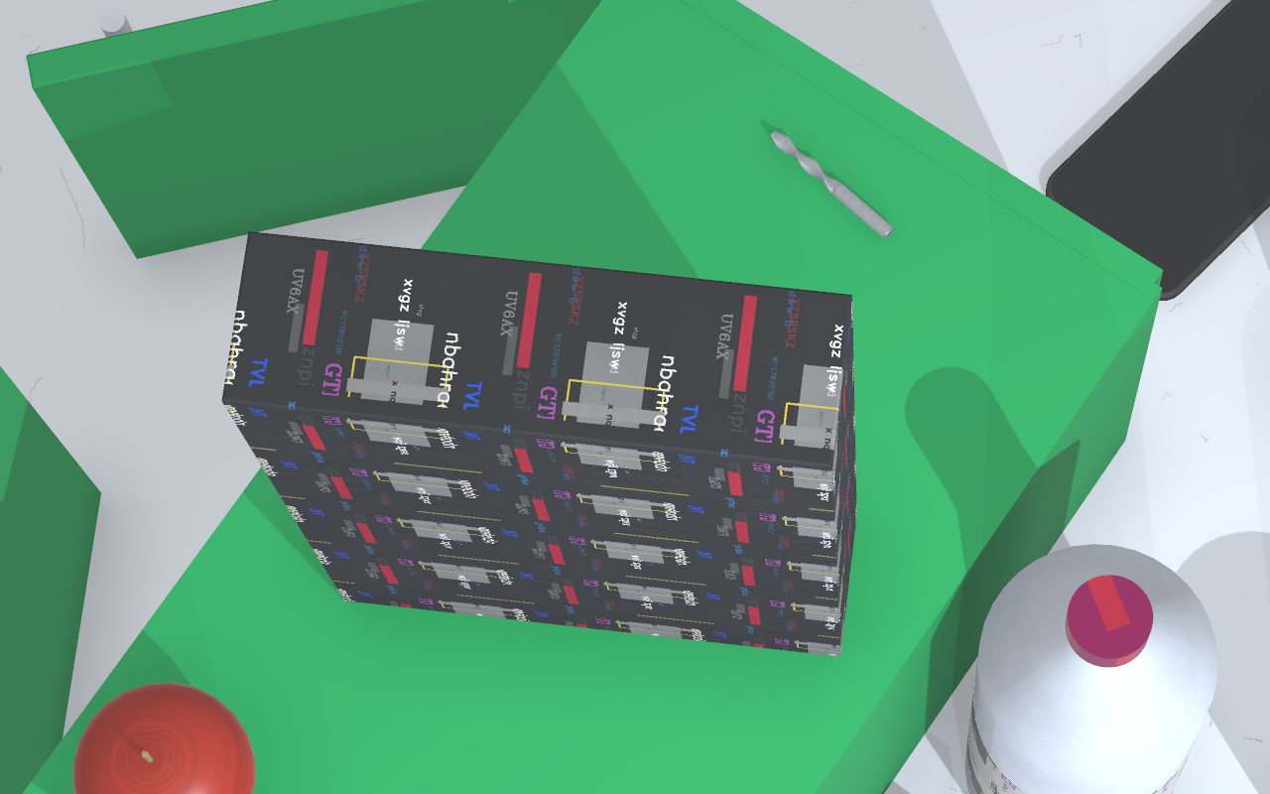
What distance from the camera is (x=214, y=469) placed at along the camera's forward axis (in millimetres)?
1754

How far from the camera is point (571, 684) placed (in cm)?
148.3

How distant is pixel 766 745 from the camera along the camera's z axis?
1.473 meters

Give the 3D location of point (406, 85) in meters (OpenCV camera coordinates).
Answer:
(-0.094, -0.128, 1.643)

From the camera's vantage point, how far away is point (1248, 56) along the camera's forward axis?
1.767m

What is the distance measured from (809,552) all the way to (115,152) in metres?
0.453

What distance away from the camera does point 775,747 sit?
57.98 inches

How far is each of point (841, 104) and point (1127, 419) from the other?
23.3cm

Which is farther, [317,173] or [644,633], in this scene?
[317,173]

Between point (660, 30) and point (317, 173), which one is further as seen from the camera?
point (317, 173)

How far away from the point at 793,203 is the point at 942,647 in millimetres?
185

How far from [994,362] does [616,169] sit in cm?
16.3

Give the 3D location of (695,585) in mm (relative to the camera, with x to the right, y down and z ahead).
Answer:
(21, 65, 1389)

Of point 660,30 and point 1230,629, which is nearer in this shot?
point 660,30

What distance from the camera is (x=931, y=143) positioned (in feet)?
5.016

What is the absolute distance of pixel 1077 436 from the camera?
1.548m

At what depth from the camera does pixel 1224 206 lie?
1750 millimetres

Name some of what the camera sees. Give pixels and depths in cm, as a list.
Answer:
- box (556, 438): 120.8 cm
